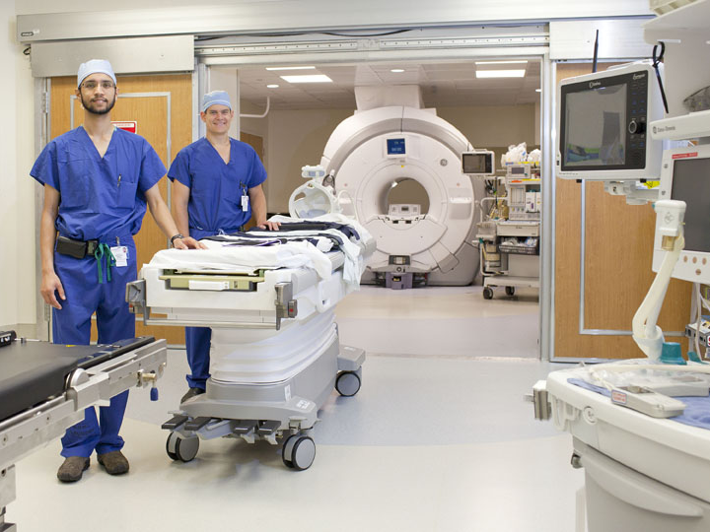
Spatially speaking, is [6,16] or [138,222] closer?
[138,222]

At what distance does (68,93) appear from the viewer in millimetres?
5204

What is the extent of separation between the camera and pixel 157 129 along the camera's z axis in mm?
5136

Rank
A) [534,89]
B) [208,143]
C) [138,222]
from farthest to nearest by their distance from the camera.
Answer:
[534,89] → [208,143] → [138,222]

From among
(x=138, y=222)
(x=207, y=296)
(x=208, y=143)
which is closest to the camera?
(x=207, y=296)

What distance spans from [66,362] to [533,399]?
39.4 inches

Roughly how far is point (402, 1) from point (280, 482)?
10.5 ft

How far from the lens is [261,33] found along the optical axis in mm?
4932

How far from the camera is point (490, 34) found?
4.71 metres

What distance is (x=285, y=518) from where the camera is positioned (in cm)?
244

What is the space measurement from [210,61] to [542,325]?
2.84m

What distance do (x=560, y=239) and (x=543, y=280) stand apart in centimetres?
28

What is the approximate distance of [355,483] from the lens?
8.98 feet

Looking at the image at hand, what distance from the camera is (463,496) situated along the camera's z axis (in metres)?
2.63

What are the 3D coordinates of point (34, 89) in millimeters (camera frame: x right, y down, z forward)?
(-2269, -1251, 5225)

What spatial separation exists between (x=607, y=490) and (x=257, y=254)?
56.7 inches

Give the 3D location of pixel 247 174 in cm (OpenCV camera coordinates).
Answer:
(-54, -45, 368)

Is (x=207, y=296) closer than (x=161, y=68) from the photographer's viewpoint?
Yes

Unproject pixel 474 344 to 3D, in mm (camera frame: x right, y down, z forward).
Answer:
(882, 578, 5477)

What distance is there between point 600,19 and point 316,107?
8.59 metres

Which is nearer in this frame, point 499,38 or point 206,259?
point 206,259

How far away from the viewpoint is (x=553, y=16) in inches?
179

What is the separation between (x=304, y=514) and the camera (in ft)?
8.09
